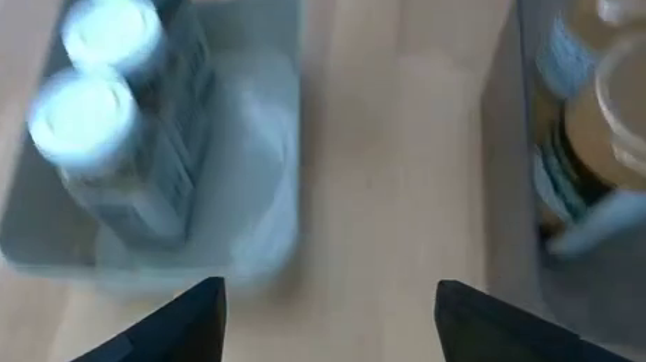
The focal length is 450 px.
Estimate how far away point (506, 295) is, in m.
0.224
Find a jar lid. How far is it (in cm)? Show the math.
Pixel: (85, 116)
Edges: (30, 115), (134, 130)
Apparent size = √((134 − 30)² + (130 − 115)²) = 105 px
Physical size ≈ 4.5 cm
Distance from the camera = focal length × physical size / apparent size = 450 × 4.5 / 105 = 19.3 cm
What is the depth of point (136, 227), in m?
0.233
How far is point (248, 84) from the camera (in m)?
0.321
